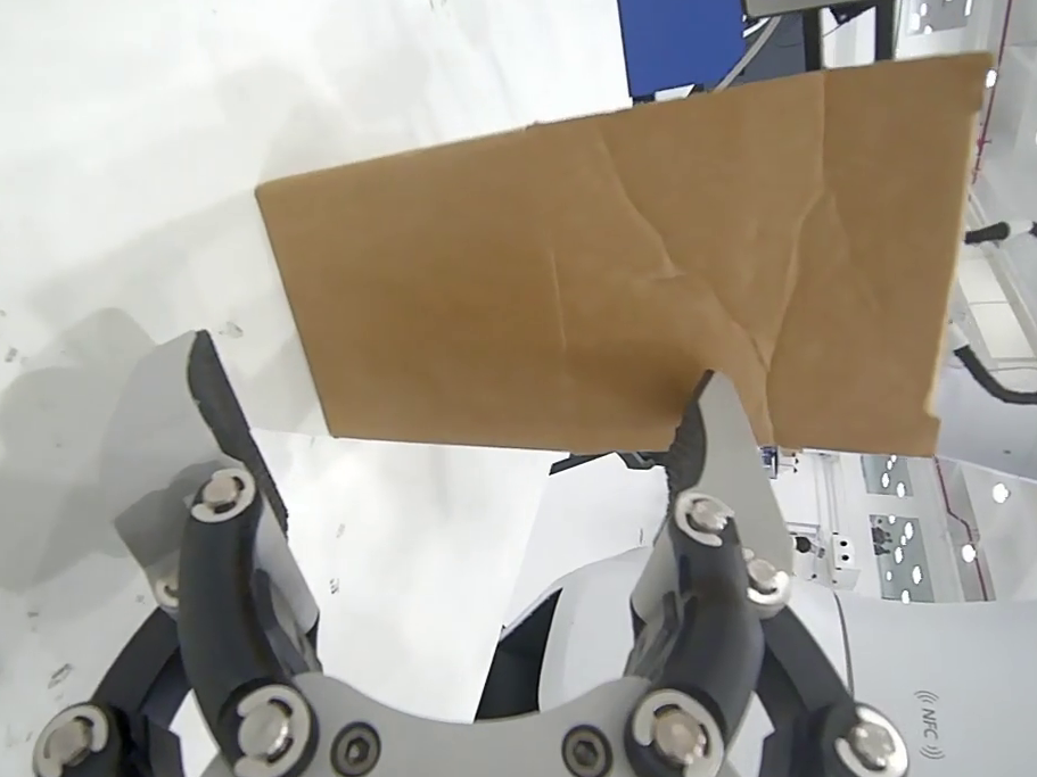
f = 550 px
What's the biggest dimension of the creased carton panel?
0.157 m
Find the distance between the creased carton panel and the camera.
0.123 m
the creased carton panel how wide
0.080 m
